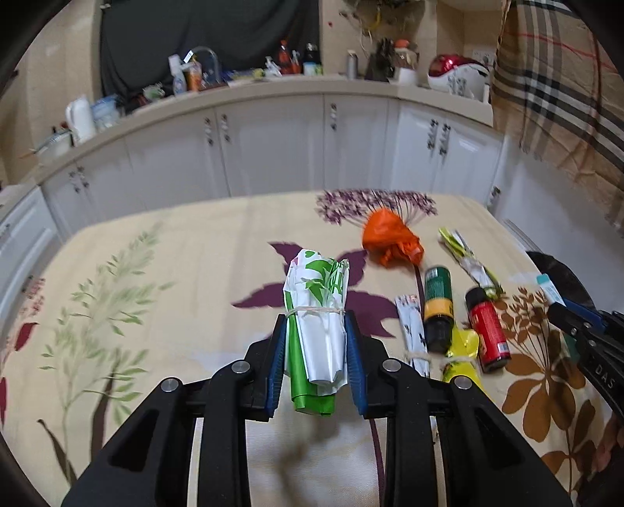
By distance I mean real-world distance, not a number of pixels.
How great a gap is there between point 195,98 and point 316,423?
1000 mm

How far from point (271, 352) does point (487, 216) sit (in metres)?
0.350

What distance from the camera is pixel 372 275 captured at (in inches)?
8.11

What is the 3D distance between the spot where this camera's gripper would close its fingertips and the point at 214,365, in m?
0.080

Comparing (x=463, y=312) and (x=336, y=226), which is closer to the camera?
(x=463, y=312)

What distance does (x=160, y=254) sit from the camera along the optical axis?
0.233m

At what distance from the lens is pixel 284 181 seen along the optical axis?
1.020 meters

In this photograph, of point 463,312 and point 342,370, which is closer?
point 342,370

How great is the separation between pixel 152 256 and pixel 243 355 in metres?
0.176

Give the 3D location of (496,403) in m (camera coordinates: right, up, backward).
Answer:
(0.127, -0.100, -0.109)

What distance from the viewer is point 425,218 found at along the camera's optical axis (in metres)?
0.271

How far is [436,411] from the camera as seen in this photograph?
0.061 m

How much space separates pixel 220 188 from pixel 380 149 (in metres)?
0.748

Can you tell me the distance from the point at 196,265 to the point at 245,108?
0.817 m

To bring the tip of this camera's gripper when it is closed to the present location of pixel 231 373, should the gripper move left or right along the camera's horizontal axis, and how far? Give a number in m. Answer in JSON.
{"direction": "left", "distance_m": 0.028}

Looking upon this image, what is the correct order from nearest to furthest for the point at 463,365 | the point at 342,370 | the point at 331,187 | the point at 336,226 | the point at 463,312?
the point at 342,370, the point at 463,365, the point at 463,312, the point at 336,226, the point at 331,187

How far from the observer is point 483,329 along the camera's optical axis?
13.9 cm

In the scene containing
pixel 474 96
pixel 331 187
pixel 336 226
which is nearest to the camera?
pixel 336 226

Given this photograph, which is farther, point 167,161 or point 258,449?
point 167,161

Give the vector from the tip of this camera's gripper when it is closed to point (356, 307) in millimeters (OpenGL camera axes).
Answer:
(32, -1, -51)

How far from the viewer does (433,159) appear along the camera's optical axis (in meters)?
0.759

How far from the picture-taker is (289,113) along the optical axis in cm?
81.5

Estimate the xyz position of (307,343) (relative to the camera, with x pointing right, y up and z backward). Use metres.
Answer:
(-0.003, -0.034, -0.097)

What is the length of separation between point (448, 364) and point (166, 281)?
25.0cm

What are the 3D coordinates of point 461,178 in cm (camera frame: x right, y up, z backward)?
(48.2, 27.4, -64.6)

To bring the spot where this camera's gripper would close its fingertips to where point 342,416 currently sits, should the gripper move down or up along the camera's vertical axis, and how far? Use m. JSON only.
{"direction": "down", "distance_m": 0.058}

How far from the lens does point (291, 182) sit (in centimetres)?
103.2
